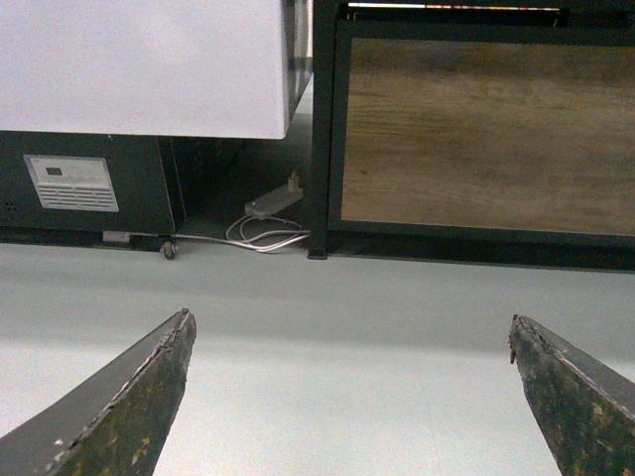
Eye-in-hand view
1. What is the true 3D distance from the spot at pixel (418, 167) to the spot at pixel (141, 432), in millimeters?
~861 mm
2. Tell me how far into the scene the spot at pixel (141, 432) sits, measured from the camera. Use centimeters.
~7.5 cm
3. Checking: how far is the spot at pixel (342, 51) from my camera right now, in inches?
~29.9 in
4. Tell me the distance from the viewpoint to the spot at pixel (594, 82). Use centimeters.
~76.2 cm
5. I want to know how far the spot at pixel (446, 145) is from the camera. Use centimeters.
~84.0 cm
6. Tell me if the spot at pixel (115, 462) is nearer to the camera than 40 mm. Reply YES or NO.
NO
